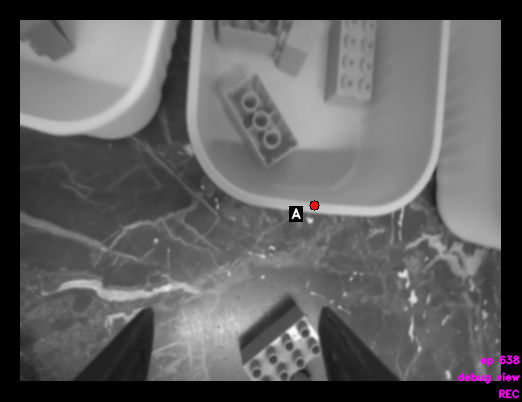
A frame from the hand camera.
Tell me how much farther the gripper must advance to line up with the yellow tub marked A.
2.2 inches
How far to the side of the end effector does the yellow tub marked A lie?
right 1.9 inches
